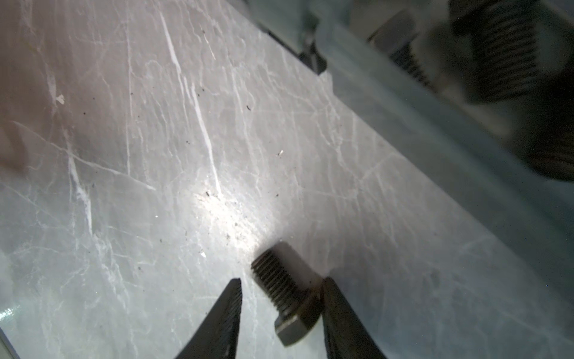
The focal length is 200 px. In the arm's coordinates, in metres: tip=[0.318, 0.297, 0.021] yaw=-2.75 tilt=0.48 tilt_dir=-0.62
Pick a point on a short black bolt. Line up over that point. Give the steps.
Short black bolt: at (297, 304)
Where the gripper would land: (278, 289)
Offset right in the picture ~ 0.009 m
Offset up in the picture ~ -0.004 m
Picture right, in the arm's axes = (cos(yaw), sin(yaw)) = (cos(-2.75), sin(-2.75)) = (-0.924, -0.382)
Picture up, in the arm's axes = (-sin(yaw), cos(yaw)) = (0.382, -0.924)
Move = offset right * picture right + offset up * picture up = 0.009 * (-0.924, -0.382) + (-0.004) * (0.382, -0.924) = (-0.010, 0.000) m
New position = tip + move = (0.318, 0.297) + (-0.010, 0.000) = (0.308, 0.297) m
Distance to move = sqrt((-0.010)**2 + 0.000**2) = 0.010 m
Lined up to begin with (within 0.02 m)? 0.010 < 0.02, so yes
